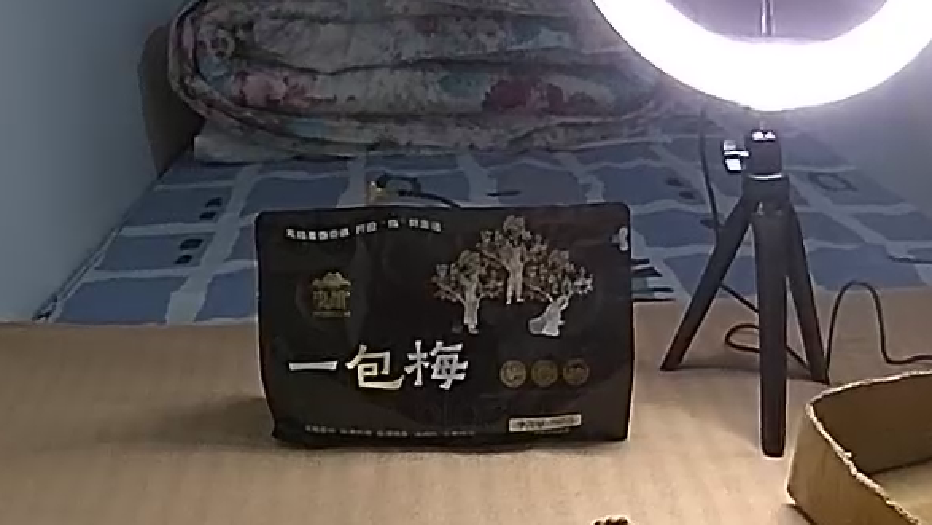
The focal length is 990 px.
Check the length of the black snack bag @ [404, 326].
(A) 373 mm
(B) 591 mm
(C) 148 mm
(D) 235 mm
D
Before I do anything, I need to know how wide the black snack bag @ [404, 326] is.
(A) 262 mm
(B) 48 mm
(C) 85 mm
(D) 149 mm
D
